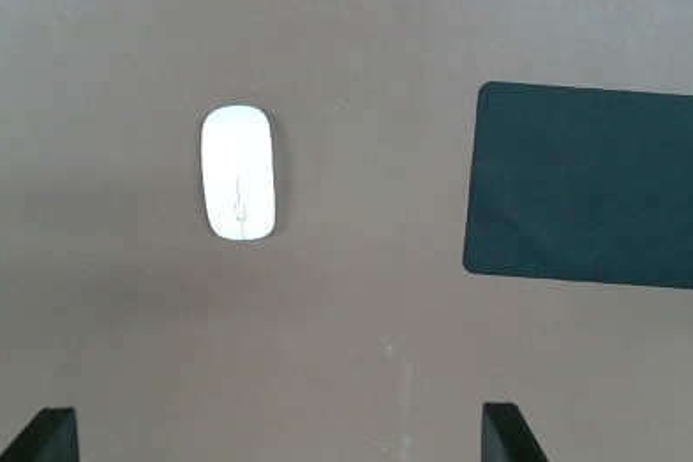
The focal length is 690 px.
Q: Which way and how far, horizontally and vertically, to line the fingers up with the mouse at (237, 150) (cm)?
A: left: 6.4 cm, up: 3.4 cm
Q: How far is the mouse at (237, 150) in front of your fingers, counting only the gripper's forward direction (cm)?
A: 40.1 cm
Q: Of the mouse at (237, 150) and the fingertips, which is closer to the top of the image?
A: the mouse at (237, 150)
